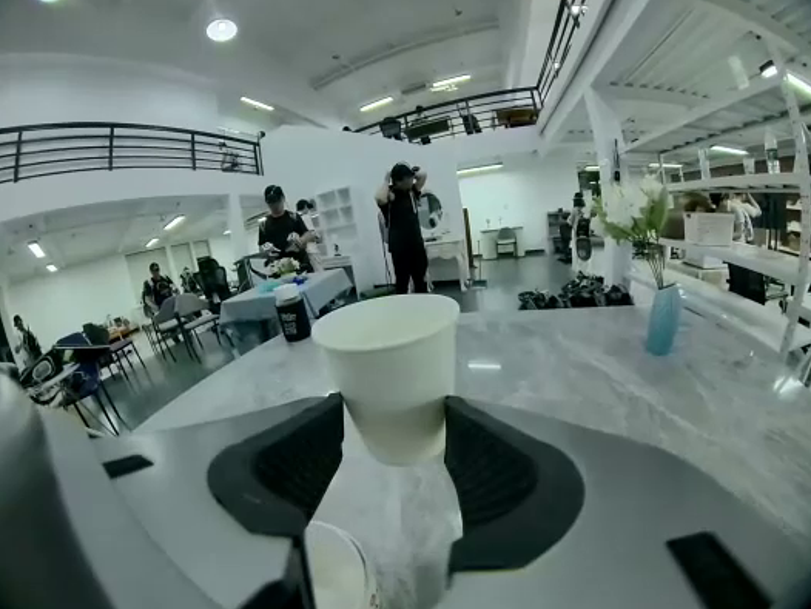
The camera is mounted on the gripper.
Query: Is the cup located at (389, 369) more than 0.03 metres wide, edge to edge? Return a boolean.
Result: true
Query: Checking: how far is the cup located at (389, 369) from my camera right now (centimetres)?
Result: Somewhere near 8.3 centimetres.
